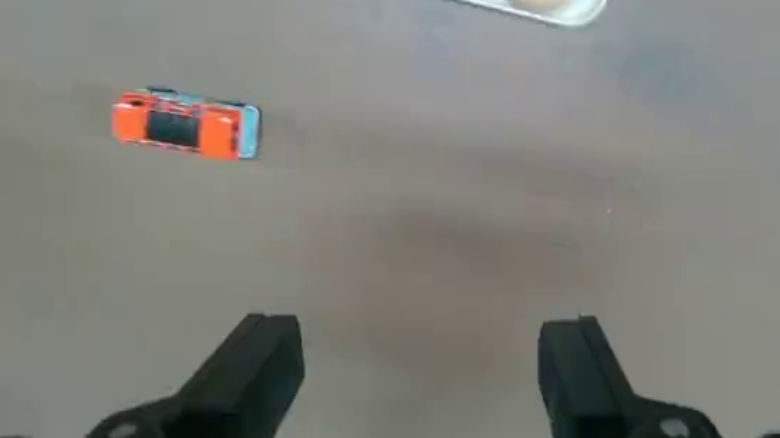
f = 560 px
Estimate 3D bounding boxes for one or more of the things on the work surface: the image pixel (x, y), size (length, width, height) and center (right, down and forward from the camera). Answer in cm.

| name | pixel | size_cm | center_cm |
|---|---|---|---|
| orange toy car | [161, 117] | [12.2, 5.1, 5.0] | [-18.4, -9.3, 54.1] |

